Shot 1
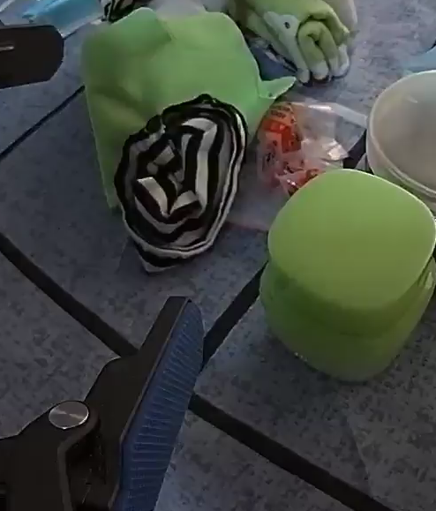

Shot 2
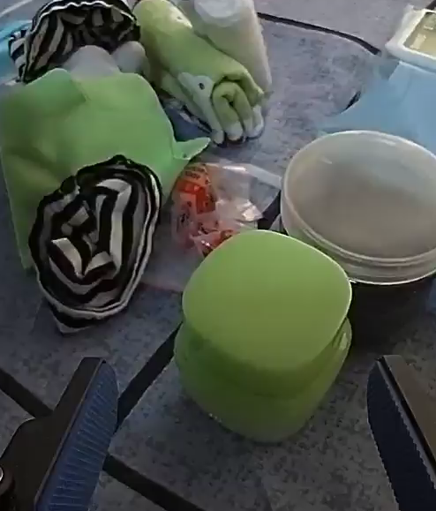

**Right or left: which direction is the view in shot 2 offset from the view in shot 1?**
right

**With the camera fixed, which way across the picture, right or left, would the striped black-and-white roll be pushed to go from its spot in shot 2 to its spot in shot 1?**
right

